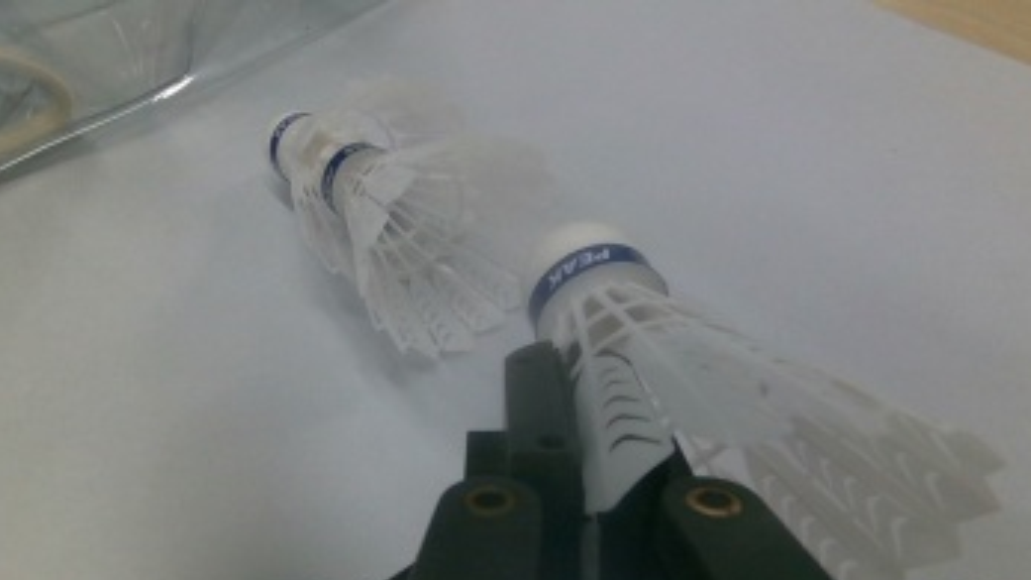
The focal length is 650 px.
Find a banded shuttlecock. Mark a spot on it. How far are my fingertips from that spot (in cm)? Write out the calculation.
Where the fingertips would meet: pixel (555, 393), depth ~ 11.2 cm
Banded shuttlecock: pixel (402, 245), depth ~ 21.6 cm
Forward = object depth - fingertip depth = 21.6 - 11.2 = 10.4 cm
Right of the fingertips ~ -4.3 cm
Down from the fingertips ~ -4.3 cm
Total distance = sqrt(forward**2 + right**2 + down**2) = sqrt(10.4**2 + (-4.3)**2 + (-4.3)**2) = 12.0 cm
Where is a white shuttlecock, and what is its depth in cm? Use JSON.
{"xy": [866, 474], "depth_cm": 10.7}
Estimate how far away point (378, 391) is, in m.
0.185
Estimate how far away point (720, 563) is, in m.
0.061
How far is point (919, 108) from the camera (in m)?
0.232
